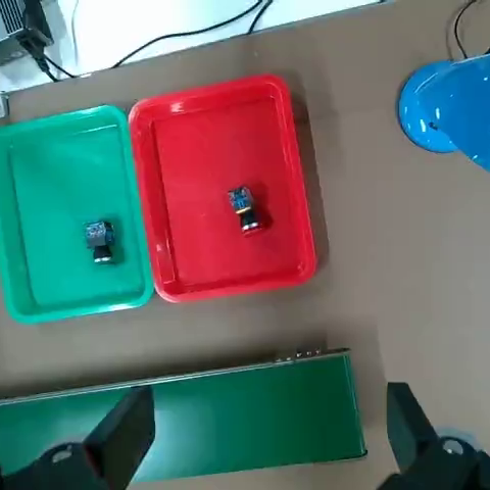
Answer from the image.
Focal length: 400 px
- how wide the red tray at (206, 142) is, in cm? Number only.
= 26.1
